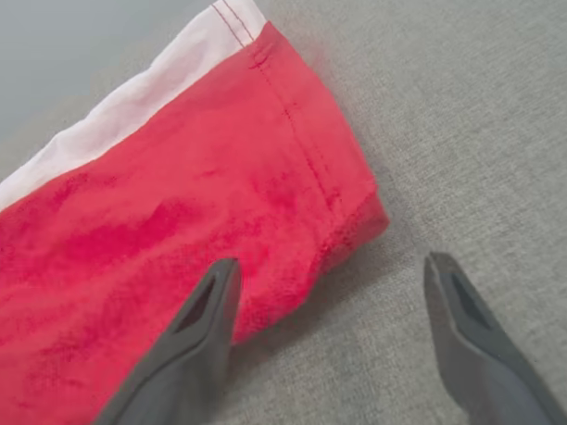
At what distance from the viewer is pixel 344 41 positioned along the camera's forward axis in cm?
19.8

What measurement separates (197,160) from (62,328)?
0.074 meters

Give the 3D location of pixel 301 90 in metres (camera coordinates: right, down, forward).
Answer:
(0.007, -0.045, 0.171)

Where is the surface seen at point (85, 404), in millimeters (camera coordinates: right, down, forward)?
(-57, 56, 135)

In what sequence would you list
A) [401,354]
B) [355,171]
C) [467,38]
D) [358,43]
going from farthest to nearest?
[358,43] → [467,38] → [355,171] → [401,354]

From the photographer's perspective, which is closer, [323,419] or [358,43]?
[323,419]

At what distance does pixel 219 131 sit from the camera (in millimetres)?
183

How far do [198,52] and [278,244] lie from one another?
0.108 metres

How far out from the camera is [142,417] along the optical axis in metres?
0.068

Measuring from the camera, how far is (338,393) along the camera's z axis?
0.369 feet

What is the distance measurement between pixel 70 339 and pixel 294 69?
123 millimetres

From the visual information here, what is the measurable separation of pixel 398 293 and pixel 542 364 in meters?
0.038

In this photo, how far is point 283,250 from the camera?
0.448ft

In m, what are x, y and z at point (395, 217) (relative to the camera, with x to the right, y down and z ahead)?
(0.033, 0.002, 0.132)

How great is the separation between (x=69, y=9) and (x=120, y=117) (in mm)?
523

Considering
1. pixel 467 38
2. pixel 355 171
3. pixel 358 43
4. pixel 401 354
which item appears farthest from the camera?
pixel 358 43

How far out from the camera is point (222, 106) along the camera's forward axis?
0.191 metres

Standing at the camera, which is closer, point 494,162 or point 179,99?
point 494,162

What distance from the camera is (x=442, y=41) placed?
0.165 meters

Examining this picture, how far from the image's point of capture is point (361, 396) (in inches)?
4.30

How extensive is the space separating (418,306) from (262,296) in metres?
0.043

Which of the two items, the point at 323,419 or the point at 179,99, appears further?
the point at 179,99

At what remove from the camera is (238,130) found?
17.7 centimetres
